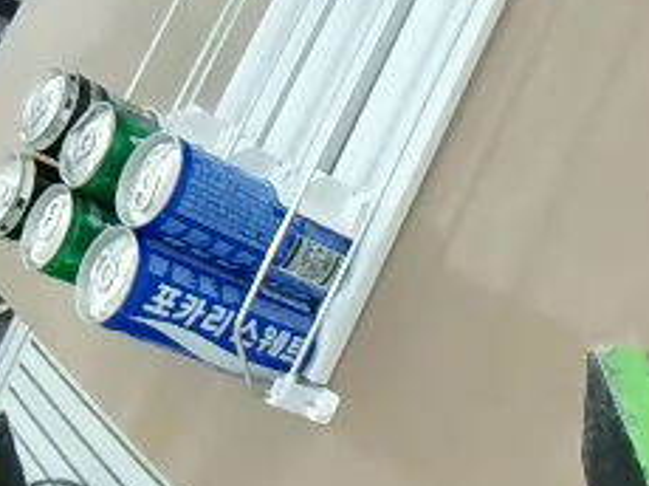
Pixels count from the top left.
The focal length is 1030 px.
Operator: Which way, leftward or rightward in the camera's view, must the blue Pocari Sweat can at (215, 210) be slid to knock into the green can at (66, 224)?
Robot: leftward
Operator: Sharing only one half of the picture, left or right, which half would mostly leave out the green can at (66, 224)?
Robot: right
